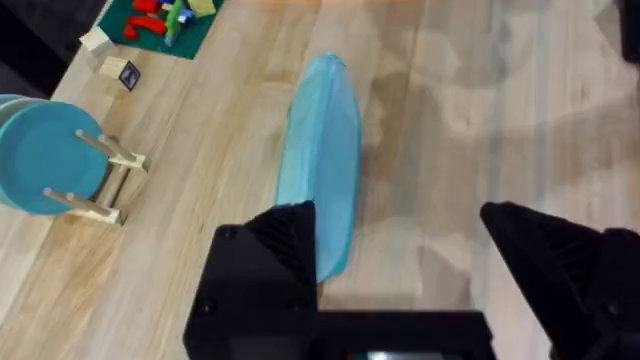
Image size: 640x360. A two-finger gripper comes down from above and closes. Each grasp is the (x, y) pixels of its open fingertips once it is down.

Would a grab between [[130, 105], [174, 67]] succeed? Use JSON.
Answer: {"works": false, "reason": "misses"}

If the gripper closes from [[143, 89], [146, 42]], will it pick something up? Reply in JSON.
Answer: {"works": false, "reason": "slips"}

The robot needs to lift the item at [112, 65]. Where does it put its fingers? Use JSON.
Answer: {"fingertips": [[108, 96], [138, 59]]}

